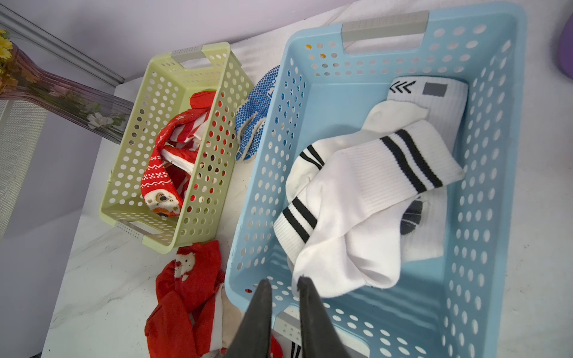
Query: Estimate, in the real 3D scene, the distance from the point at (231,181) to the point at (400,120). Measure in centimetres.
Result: 26.1
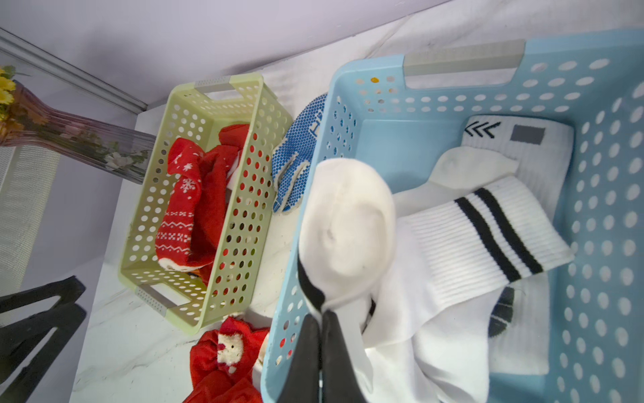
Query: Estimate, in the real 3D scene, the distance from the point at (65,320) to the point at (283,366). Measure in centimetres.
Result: 17.1
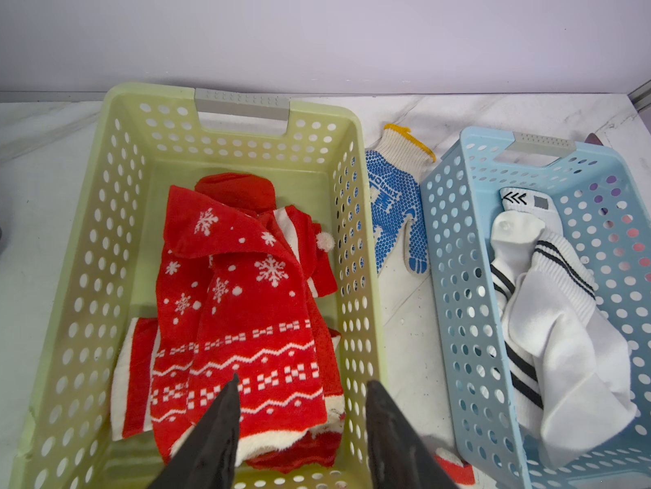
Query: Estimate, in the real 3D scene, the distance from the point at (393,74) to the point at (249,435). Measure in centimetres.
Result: 42.1
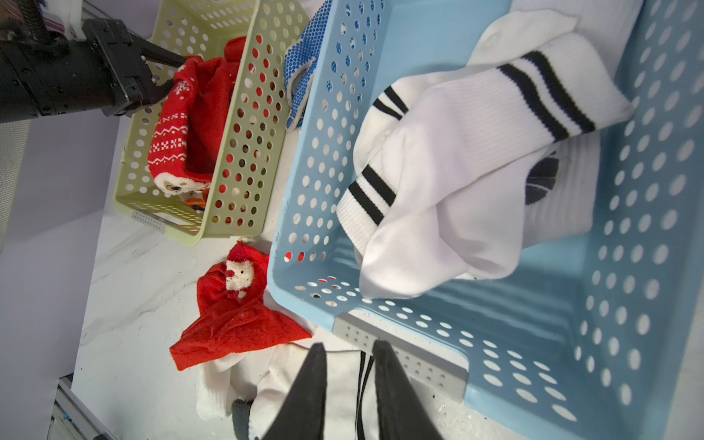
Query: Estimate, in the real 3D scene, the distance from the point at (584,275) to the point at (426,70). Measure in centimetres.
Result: 19.9
